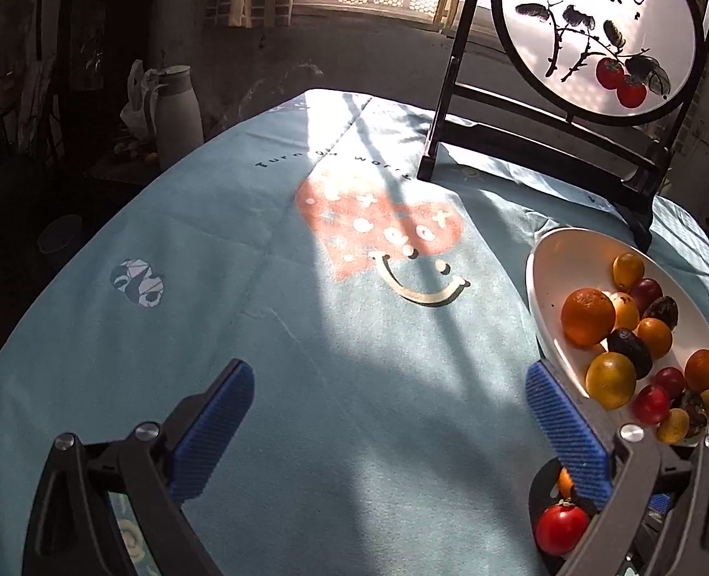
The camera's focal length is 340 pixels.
From the camera's viewpoint, the closer of the surface at (331, 277) and the surface at (411, 237) is the surface at (331, 277).
Comparing the surface at (589, 79) with the surface at (553, 407), the nearer to the camera is the surface at (553, 407).
From the surface at (215, 122) to the surface at (553, 407) it is 121 cm.
The segment joining the surface at (218, 222) and the surface at (589, 79) has a length of 47 cm.
From the viewpoint of this photo, the surface at (218, 222) is 27 cm away.
